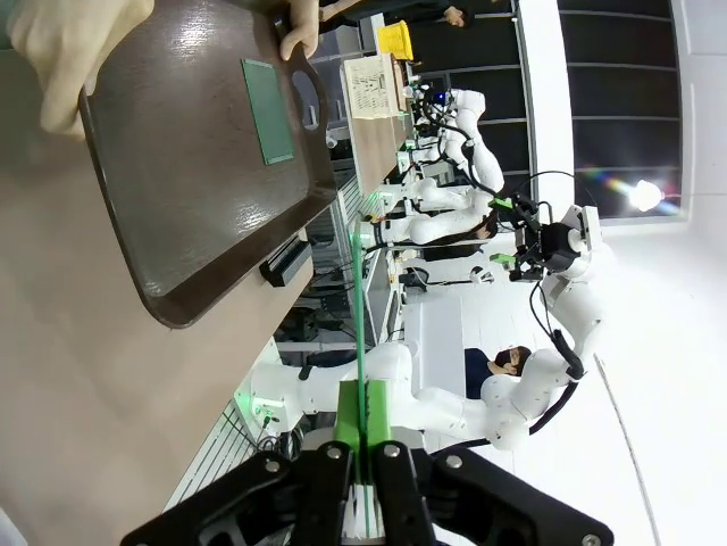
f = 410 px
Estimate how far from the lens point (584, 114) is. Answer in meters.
It's about 4.910 meters away.

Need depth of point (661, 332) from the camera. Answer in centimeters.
343.0 centimeters, roughly.

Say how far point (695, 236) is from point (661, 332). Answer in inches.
The distance is about 95.5 inches.

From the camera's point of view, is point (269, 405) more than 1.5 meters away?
no

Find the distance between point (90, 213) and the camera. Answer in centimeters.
About 40.1 centimeters.

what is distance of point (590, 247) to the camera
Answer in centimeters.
Roughly 60.7 centimeters from the viewpoint.

